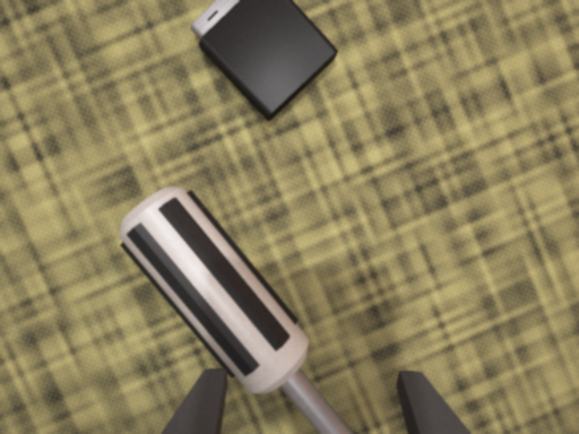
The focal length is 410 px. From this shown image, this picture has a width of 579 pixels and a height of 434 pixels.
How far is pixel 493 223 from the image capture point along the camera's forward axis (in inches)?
6.01

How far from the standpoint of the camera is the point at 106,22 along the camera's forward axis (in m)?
0.147

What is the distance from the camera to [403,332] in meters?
0.154

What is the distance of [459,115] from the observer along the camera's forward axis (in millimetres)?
151

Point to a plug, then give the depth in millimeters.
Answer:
(264,49), 138 millimeters

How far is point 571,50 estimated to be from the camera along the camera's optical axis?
0.495ft

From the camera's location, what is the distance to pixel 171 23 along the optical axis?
0.147 meters

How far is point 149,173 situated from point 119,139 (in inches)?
0.64

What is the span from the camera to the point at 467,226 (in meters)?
0.153

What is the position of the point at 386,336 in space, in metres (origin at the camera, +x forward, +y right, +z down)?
(0.153, 0.036, 0.044)

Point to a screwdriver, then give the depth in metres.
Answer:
(224, 300), 0.125 metres

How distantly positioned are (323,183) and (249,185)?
1.07 inches

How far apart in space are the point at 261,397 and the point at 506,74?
149 millimetres

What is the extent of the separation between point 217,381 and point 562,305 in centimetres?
12.9

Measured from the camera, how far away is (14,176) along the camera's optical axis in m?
0.148

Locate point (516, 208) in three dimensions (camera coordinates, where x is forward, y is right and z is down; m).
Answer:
(0.153, 0.084, -0.003)
